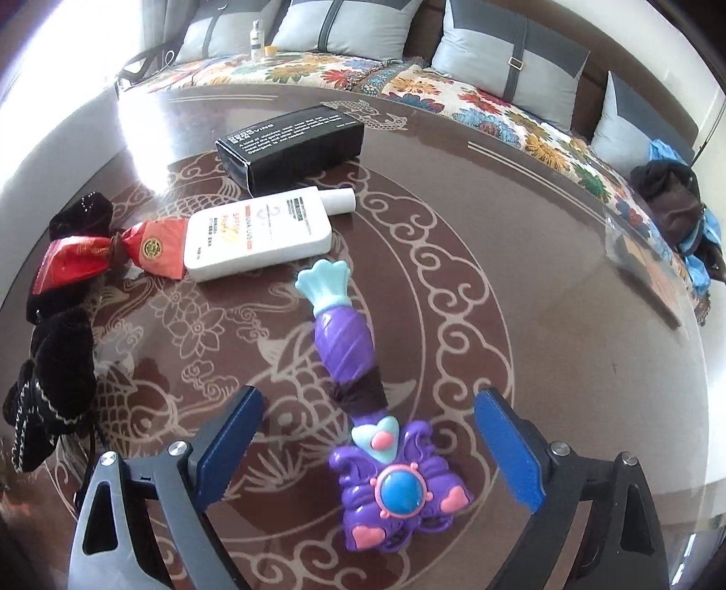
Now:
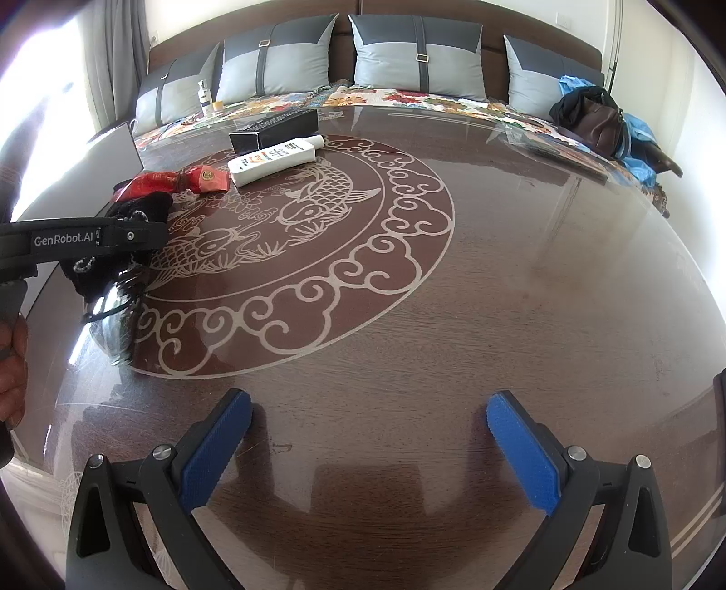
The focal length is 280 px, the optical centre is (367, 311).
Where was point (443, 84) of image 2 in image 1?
[529, 98]
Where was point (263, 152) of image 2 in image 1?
[249, 210]
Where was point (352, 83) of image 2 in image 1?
[428, 64]
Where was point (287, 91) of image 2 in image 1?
[352, 54]
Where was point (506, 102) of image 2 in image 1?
[589, 142]
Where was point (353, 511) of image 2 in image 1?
out of view
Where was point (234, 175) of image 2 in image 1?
[186, 266]
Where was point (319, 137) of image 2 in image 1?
[347, 192]
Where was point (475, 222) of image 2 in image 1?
hidden
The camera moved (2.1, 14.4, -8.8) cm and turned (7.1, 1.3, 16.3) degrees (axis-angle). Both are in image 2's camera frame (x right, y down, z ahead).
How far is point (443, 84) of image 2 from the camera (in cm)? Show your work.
Same point in image 1: (529, 98)
Lens distortion: too large to triangulate
Depth ≈ 81.8 cm
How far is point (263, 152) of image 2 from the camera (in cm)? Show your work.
Same point in image 1: (249, 210)
Lens distortion: too large to triangulate
Depth ≈ 24.0 cm
